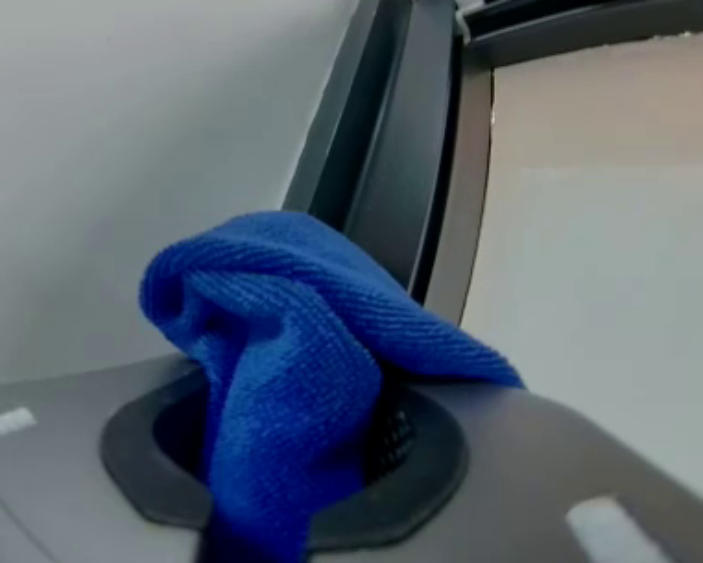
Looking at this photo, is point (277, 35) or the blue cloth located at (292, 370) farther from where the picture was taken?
Point (277, 35).
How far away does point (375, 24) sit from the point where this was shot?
Roughly 15.2 centimetres.
